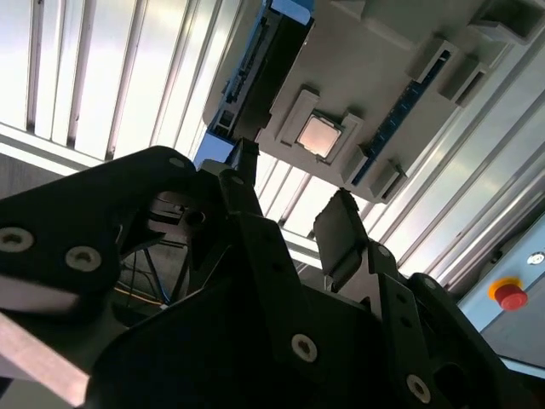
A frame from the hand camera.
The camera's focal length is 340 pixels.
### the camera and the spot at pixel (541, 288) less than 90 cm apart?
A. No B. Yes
B

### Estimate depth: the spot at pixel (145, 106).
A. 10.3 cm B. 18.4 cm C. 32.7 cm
C

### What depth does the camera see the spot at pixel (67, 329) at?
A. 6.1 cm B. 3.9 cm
A

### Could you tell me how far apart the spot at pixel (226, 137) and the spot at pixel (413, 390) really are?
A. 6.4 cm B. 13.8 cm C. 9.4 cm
B

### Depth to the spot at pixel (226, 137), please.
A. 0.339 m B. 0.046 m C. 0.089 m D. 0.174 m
D

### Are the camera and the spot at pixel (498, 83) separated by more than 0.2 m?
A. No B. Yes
B

